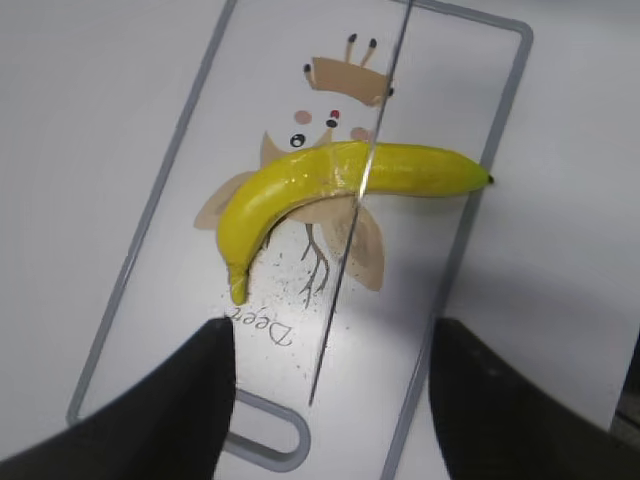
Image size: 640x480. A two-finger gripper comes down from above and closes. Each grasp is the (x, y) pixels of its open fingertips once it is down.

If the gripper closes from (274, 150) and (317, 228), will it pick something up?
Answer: Yes

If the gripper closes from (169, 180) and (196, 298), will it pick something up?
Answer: No

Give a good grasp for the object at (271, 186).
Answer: [[307, 138], [347, 219]]

